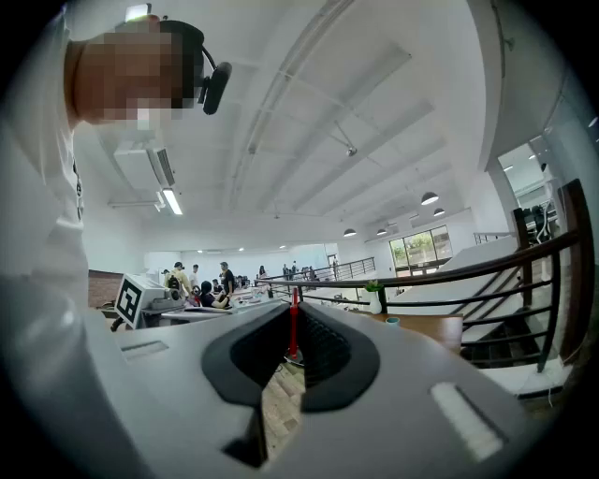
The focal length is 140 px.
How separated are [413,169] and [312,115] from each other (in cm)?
407.5

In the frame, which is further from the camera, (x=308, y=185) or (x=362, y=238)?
(x=362, y=238)

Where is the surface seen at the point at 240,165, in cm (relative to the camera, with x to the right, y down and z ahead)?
(-119.1, -153.2, 274.9)

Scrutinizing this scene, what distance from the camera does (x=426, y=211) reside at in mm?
5495

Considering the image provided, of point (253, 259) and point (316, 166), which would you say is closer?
point (316, 166)

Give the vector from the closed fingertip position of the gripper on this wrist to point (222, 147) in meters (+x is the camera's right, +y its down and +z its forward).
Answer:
(-1.415, -1.785, 2.204)

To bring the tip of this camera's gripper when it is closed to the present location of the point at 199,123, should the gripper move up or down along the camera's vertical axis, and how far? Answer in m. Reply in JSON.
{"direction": "up", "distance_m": 1.913}

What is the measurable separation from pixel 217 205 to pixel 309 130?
12.098 ft

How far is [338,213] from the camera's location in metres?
6.641

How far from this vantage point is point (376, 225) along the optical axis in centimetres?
691.4

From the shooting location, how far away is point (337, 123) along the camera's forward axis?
2.187 meters

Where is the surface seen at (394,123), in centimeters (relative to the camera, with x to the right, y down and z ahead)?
(226.5, -259.5, 232.0)

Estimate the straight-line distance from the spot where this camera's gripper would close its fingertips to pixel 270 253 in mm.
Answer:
6424

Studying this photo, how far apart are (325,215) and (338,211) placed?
666 mm

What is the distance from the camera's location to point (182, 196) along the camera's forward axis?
338.6 cm

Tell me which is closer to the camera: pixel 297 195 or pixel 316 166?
pixel 316 166

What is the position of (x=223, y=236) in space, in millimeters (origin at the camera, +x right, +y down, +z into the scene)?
(-2639, 0, 4849)

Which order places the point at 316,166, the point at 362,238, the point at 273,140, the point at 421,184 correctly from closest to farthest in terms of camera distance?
1. the point at 273,140
2. the point at 316,166
3. the point at 421,184
4. the point at 362,238

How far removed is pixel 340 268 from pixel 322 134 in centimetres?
554.7

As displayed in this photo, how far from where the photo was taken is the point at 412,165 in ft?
11.599

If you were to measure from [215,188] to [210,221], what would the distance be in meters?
1.628

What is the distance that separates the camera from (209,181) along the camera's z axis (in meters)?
3.177

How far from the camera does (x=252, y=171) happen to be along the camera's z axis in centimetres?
341.1

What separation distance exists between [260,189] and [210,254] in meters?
3.600

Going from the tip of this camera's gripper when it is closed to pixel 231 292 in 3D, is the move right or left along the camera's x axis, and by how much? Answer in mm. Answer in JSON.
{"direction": "left", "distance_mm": 1878}

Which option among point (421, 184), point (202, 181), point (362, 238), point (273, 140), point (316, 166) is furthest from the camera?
point (362, 238)

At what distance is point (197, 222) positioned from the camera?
4478 millimetres
